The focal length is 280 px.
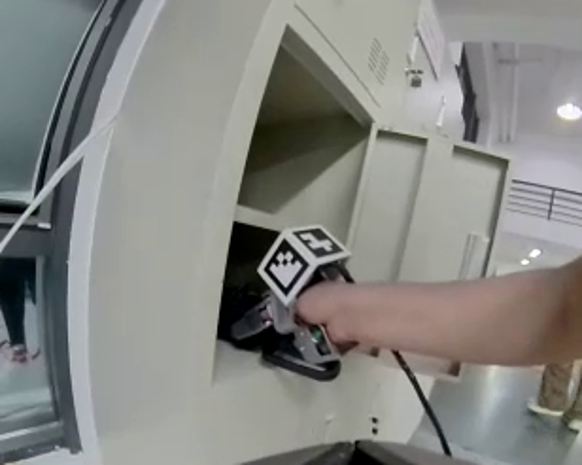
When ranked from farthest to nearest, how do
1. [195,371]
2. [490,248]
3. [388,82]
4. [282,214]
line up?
[282,214] > [388,82] > [490,248] > [195,371]

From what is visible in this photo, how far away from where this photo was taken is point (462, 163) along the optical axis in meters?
0.451

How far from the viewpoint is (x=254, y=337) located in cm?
40.2

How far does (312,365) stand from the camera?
351 mm

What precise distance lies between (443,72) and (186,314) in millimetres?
919

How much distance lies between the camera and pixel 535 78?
147.41 inches

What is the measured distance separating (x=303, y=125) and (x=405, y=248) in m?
0.339

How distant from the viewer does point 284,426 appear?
0.399 metres

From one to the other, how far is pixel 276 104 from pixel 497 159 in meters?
0.412

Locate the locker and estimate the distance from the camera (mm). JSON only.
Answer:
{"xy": [299, 167], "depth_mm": 606}

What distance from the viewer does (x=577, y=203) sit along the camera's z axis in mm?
4271

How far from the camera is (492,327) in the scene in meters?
0.213

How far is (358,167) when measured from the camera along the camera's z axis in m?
0.518

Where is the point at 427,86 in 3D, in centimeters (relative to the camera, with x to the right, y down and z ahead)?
(33.1, -39.3, 67.5)

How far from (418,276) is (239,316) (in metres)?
0.301

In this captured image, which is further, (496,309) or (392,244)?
(392,244)

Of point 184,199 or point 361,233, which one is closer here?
point 184,199

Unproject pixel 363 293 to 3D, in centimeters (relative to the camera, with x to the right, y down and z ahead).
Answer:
(7.9, 6.5, 29.7)
